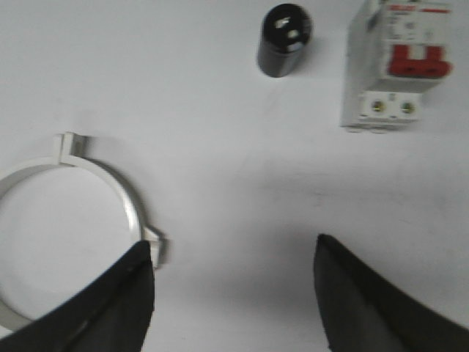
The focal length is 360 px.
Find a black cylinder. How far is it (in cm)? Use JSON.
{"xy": [287, 27], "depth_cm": 21.0}
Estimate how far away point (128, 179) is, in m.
0.252
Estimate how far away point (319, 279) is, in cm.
10.9
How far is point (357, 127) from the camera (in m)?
0.250
